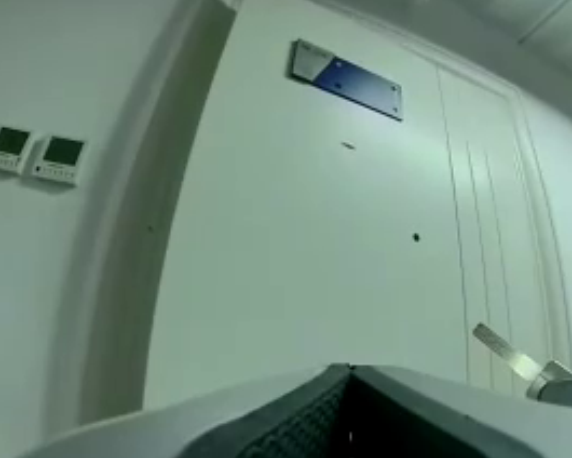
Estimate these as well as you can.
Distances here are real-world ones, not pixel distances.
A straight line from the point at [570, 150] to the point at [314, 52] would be 105.6 centimetres long.
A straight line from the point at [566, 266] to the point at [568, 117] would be 76.7 centimetres long.
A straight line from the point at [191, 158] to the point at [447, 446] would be 48.1 centimetres long.
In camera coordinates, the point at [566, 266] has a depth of 70.3 centimetres.
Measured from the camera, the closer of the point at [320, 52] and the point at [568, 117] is the point at [320, 52].
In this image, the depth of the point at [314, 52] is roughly 61.8 centimetres.
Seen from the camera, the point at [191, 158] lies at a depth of 47.9 centimetres.
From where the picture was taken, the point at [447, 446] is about 5.8 centimetres away.
